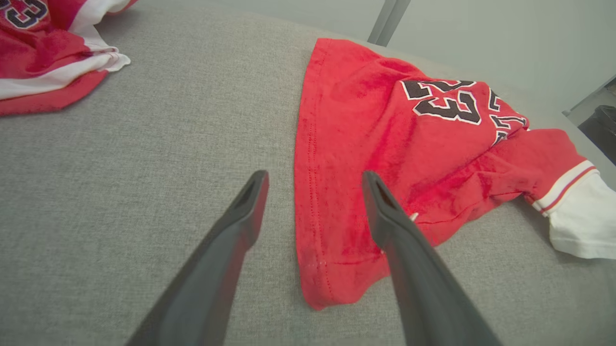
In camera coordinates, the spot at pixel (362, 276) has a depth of 15.1 cm.
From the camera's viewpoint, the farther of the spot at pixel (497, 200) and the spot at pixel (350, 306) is the spot at pixel (497, 200).
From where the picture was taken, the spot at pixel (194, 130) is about 19.3 cm away.
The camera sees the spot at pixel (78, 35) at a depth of 21.3 cm.
